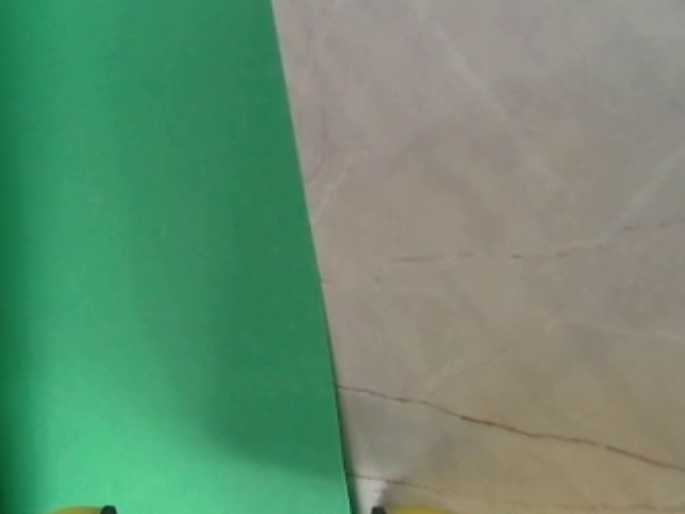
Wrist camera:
Point column 120, row 484 appears at a camera distance of 11.2 cm.
Along the camera's viewing axis, point column 267, row 163 is 7.9 cm out.
The vector from point column 348, row 61 to point column 456, row 173 has a length of 1.4 cm.
The z-distance from the camera to point column 222, row 155 is 8.1 cm.
Going straight from point column 222, row 155 to point column 336, row 265 covers 1.6 cm.
From the lens, point column 348, row 61 is about 7.1 cm away.
Measured in 3D, the distance from point column 267, row 163 to point column 120, row 484 is 5.8 cm.
